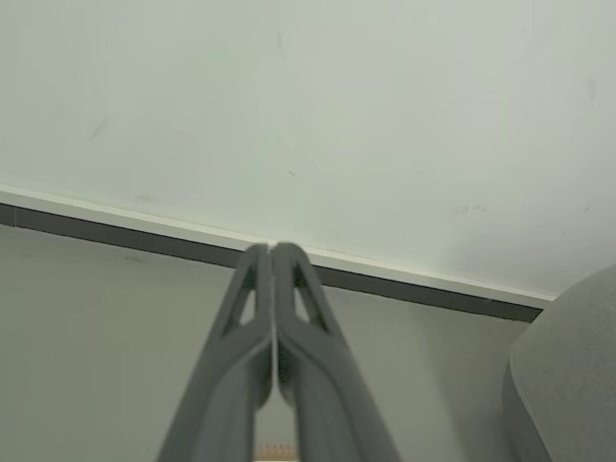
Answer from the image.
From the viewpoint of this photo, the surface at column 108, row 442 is 52.7 centimeters away.
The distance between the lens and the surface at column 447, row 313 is 89.5 centimeters.
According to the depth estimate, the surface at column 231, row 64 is 58.4 centimeters from the camera.
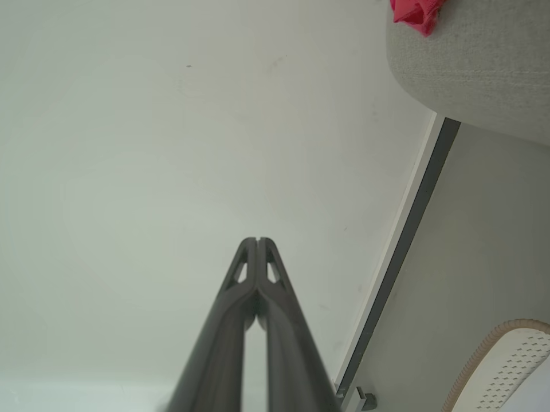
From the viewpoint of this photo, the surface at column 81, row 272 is 42.8 centimeters away.
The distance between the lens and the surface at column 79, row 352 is 48.0 centimeters.
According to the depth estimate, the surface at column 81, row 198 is 39.1 centimeters from the camera.
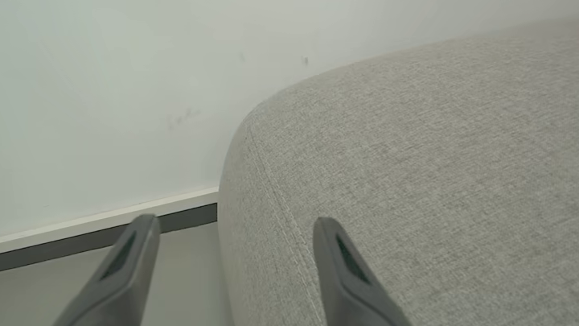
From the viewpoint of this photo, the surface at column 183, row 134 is 56.4 centimeters away.
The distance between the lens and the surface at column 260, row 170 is 25.7 centimeters.
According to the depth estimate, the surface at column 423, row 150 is 20.9 centimeters from the camera.
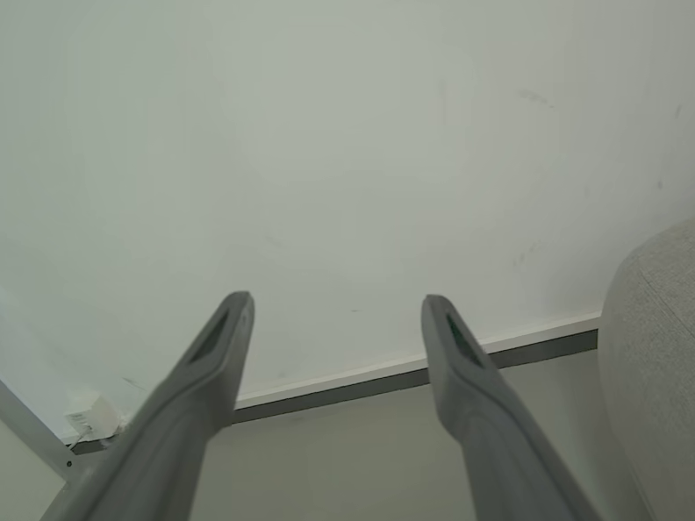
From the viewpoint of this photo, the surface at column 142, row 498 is 6.2 centimeters away.
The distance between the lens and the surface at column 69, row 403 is 94.3 centimeters.
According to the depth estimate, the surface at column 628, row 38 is 48.0 centimeters from the camera.
